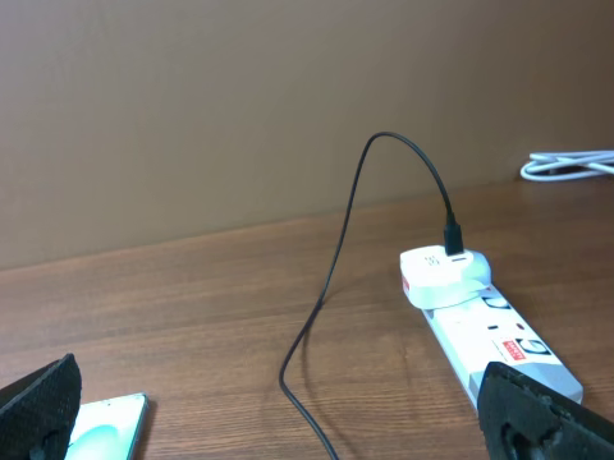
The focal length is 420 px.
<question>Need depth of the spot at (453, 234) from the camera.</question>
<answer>~360 millimetres</answer>
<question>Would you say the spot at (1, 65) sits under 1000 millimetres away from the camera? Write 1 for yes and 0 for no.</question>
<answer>1</answer>
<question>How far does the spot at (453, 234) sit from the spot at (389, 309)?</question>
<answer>~98 millimetres</answer>
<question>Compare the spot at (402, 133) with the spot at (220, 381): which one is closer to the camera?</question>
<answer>the spot at (220, 381)</answer>
